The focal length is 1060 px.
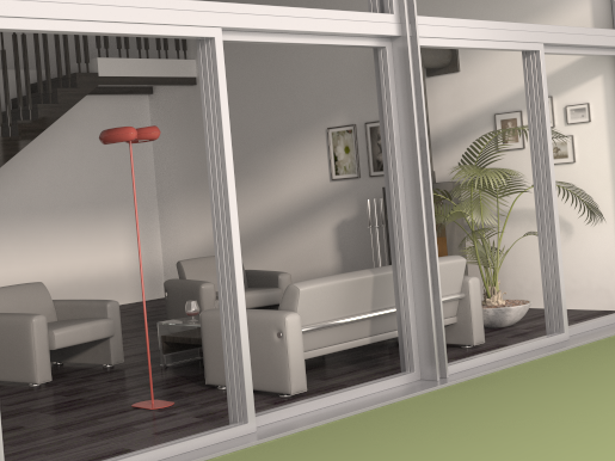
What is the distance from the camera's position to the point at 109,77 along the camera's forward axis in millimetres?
12131

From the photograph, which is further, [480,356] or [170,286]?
[170,286]

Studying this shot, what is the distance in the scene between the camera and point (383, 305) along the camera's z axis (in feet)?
24.4

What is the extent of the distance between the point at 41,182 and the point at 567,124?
6.22 metres

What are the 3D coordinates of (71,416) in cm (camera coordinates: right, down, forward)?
(-149, 118, 662)

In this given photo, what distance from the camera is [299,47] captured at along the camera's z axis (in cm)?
1187

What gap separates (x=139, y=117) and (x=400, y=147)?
7.40 meters

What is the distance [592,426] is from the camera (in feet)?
18.1

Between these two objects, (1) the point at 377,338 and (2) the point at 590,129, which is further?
(2) the point at 590,129

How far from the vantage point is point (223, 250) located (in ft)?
18.9

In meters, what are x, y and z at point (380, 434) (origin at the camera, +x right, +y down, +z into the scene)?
(0.37, 1.06, 5.65)

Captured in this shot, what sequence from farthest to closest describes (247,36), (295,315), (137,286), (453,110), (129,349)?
(137,286) > (453,110) > (129,349) > (295,315) > (247,36)

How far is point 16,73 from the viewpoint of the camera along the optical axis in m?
11.2

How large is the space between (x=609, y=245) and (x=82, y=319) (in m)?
4.62

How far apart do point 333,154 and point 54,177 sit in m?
3.53

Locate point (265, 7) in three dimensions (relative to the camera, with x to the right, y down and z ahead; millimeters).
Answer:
(-234, -1253, 5923)

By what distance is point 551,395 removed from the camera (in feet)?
20.7

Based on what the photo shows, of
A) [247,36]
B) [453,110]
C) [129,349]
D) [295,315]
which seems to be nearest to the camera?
[247,36]

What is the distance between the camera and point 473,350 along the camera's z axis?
8049 mm

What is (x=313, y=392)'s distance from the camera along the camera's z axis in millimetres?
6871

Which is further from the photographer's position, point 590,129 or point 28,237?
point 28,237

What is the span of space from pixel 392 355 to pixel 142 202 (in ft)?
20.9

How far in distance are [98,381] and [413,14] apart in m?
3.50
